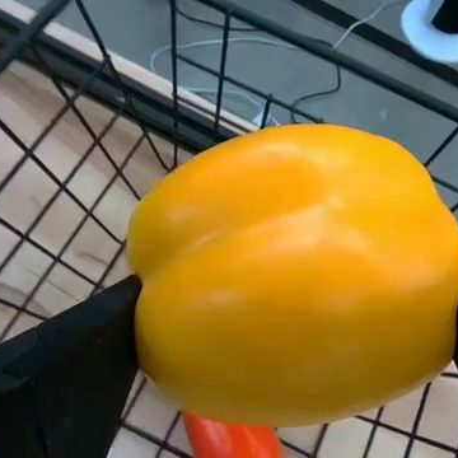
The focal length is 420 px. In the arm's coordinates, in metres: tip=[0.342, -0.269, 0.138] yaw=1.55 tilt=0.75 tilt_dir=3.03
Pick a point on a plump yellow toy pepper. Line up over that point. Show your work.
Plump yellow toy pepper: pixel (297, 242)
Where the gripper would land: (306, 296)
Error right in the picture ≈ -0.006 m
Error up in the picture ≈ 0.004 m
Picture right, in the arm's axes = (cos(yaw), sin(yaw)) = (cos(1.55), sin(1.55)) = (0.021, 1.000)
Picture up, in the arm's axes = (-sin(yaw), cos(yaw)) = (-1.000, 0.021)
Move = error right × picture right + error up × picture up = -0.006 × (0.021, 1.000) + 0.004 × (-1.000, 0.021) = (-0.004, -0.006) m
Goal = tip + move = (0.342, -0.269) + (-0.004, -0.006) = (0.338, -0.275) m
Distance to move = √((-0.004)² + (-0.006)²) = 0.007 m
Lined up to begin with (within 0.02 m)? 0.007 < 0.02, so yes
